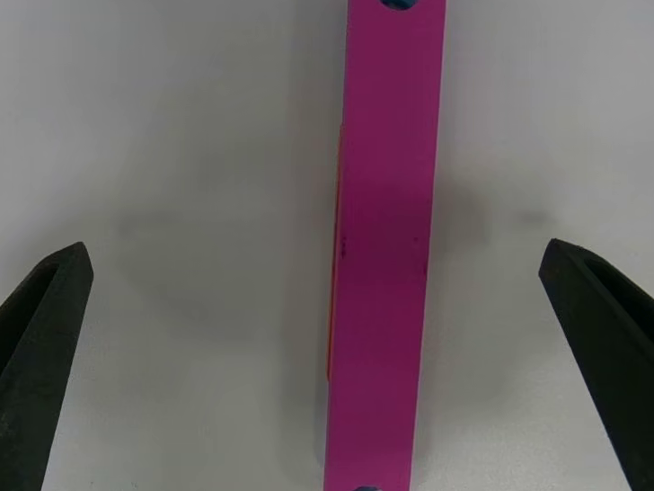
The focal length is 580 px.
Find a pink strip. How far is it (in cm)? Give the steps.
Position in the image: (387, 151)
Opposite edges: (335, 247), (428, 253)
Size in pixels = sqrt((428 - 335)^2 + (253 - 247)^2) = 93 px
Actual size: about 2.0 cm
Distance from the camera = focal length * actual size / size in pixels = 580 * 2.0 / 93 = 12.5 cm
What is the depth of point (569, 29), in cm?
13.3
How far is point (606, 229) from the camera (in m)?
0.139
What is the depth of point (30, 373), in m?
0.089
